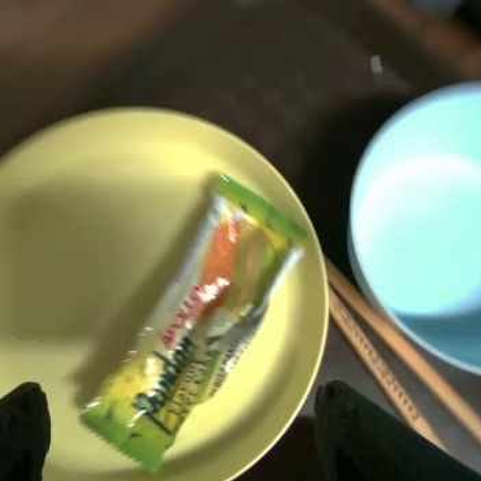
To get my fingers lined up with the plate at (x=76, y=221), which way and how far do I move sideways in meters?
left by 0.054 m

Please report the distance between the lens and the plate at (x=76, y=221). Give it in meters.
0.236 m

